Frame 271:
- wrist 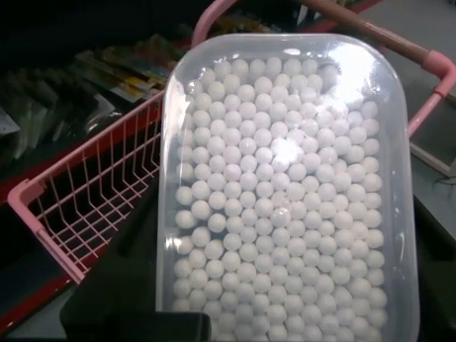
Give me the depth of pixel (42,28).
2.8 feet
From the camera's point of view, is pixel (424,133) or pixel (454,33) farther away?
pixel (454,33)
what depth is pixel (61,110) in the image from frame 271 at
2.6 feet
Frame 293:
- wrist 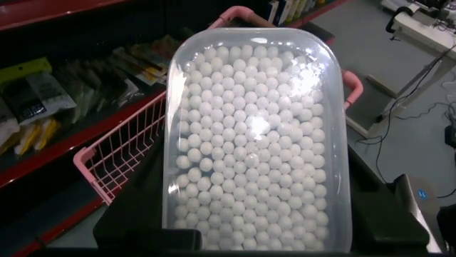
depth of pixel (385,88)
6.5 feet
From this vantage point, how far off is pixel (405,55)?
8.3 feet
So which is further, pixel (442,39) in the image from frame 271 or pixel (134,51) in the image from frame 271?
pixel (442,39) in the image from frame 271
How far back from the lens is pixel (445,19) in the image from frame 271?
9.0 feet
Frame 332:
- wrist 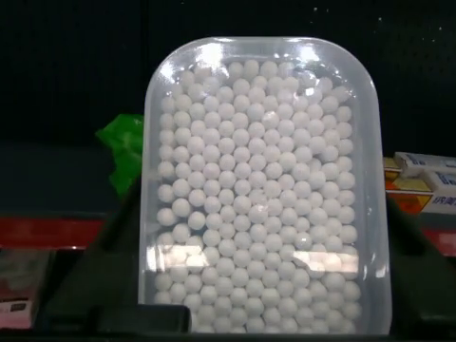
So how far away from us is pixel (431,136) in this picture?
2.4 feet
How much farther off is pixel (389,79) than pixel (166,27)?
0.3 feet
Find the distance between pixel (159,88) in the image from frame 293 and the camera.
3.1 feet
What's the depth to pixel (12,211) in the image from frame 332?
1.2 feet
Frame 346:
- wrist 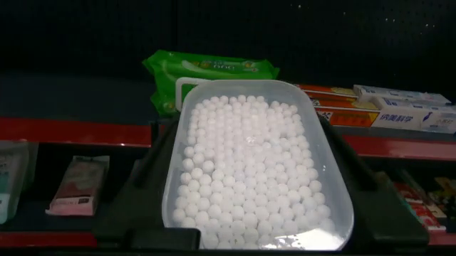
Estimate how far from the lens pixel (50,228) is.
2.2 feet
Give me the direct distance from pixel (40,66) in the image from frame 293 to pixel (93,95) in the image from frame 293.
0.6 feet
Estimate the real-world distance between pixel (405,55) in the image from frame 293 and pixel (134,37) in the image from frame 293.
9.3 feet
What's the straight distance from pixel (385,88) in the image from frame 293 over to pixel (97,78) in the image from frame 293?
7.1 feet
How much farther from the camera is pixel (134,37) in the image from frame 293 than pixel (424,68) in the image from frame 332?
1.3 feet
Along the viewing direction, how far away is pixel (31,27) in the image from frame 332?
1.7 feet
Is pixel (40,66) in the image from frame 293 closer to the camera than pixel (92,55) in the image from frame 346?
nope
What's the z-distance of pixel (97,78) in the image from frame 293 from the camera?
2.8 feet
